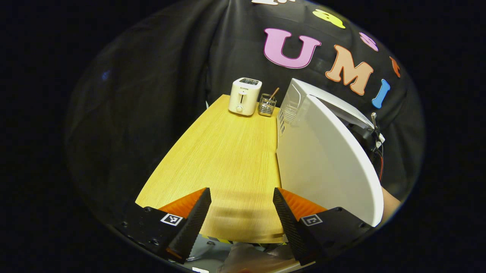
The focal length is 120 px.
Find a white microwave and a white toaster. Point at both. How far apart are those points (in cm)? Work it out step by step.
White microwave: pixel (300, 99), depth: about 30.4 cm
White toaster: pixel (245, 96), depth: about 49.0 cm
Offset in the image plane: about 17.3 cm
Depth offset = 49.0 - 30.4 = 18.6 cm
Straight-line distance = sqrt(offset in the image plane^2 + depth offset^2) = sqrt(17.3^2 + 18.6^2) = 25.4 cm
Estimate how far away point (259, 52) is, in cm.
54.2
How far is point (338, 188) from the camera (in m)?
0.114
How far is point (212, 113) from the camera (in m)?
0.528
